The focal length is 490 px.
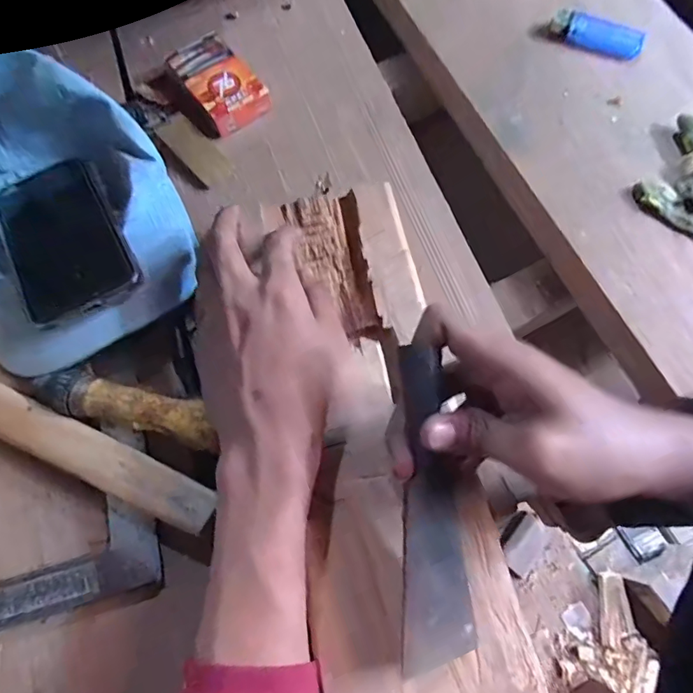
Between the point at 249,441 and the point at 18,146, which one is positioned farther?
the point at 18,146

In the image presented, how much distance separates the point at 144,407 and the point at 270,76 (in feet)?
0.996

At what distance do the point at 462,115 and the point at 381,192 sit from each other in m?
0.141

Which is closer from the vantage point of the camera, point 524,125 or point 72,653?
point 72,653

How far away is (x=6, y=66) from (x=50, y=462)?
0.960 ft

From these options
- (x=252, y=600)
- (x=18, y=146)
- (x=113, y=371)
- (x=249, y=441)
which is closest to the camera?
(x=252, y=600)

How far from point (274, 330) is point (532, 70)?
0.346 metres

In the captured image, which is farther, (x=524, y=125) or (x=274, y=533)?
(x=524, y=125)

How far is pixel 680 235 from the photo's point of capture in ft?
1.211

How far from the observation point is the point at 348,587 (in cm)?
27.4

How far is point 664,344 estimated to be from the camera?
0.344 meters

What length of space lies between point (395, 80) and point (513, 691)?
508mm

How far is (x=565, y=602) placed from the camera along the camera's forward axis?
36.18 inches

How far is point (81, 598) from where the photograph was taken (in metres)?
0.289

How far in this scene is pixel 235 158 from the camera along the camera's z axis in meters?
0.395

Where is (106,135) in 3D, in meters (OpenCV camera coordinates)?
(-0.182, -0.160, 0.368)

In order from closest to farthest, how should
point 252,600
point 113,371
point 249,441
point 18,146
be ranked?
1. point 252,600
2. point 249,441
3. point 113,371
4. point 18,146

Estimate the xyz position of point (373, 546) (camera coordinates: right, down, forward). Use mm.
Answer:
(16, 115, 279)

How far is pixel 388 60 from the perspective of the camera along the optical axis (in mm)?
489

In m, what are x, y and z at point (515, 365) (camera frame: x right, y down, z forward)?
(0.078, 0.009, 0.225)

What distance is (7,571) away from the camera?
0.962 feet

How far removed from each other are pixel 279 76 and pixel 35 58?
0.184 m

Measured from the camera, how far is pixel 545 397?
0.220m
